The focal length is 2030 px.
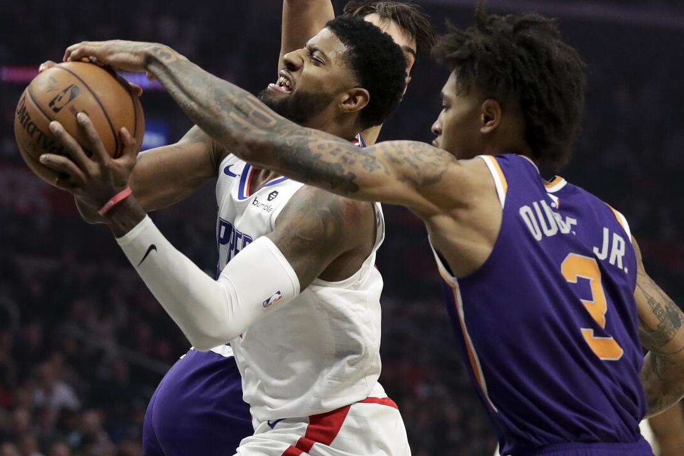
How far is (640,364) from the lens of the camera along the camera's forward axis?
5.51 m

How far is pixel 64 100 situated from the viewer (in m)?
5.65

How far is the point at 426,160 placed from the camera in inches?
203

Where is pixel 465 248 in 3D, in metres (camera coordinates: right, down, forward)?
(0.31, 0.05, 5.12)

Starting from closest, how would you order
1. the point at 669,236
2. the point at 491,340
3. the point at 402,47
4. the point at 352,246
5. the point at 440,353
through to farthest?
the point at 491,340, the point at 352,246, the point at 402,47, the point at 440,353, the point at 669,236

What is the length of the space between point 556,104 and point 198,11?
101 feet

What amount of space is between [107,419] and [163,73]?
14563 millimetres

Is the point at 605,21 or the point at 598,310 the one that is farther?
the point at 605,21

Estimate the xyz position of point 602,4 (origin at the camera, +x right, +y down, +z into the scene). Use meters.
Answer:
(4.83, -4.15, 37.61)

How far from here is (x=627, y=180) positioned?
3297 centimetres

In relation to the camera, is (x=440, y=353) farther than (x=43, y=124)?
Yes

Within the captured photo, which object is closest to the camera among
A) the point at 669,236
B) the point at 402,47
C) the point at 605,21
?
the point at 402,47

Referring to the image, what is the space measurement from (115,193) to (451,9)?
31648 mm

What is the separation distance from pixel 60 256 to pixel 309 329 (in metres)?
20.0

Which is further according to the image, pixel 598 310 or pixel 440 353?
pixel 440 353

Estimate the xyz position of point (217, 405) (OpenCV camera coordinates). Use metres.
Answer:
(-0.45, 0.64, 7.31)

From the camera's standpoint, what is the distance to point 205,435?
732 centimetres

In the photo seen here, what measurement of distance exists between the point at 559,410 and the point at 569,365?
0.12 m

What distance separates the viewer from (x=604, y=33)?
37927 mm

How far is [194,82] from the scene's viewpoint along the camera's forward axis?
18.7ft

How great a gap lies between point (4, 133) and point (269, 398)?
22.6 metres

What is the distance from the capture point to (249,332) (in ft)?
21.5

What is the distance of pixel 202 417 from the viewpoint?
7306 millimetres
